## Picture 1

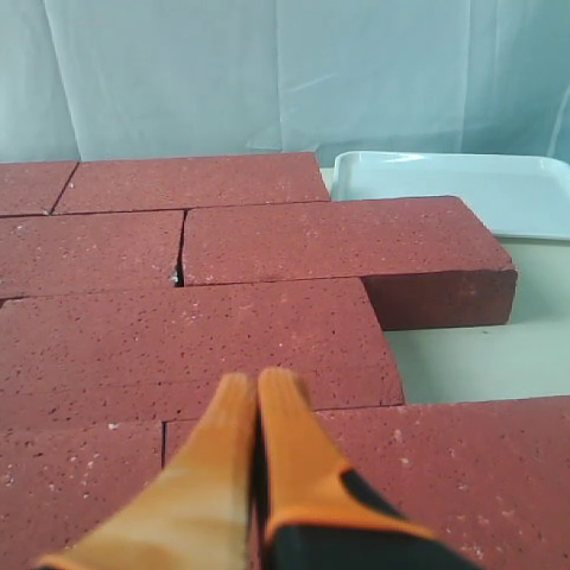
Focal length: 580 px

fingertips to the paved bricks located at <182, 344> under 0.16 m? no
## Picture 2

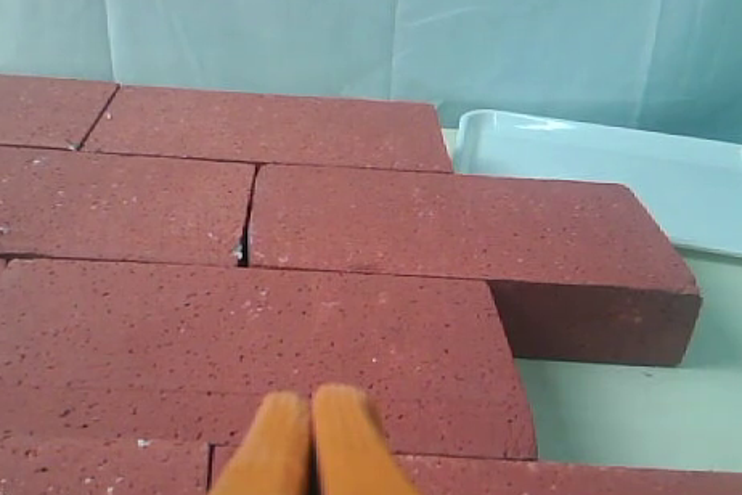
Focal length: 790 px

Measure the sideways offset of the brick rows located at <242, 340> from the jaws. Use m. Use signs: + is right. -0.030
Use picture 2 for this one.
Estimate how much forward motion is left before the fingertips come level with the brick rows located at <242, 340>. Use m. 0.209
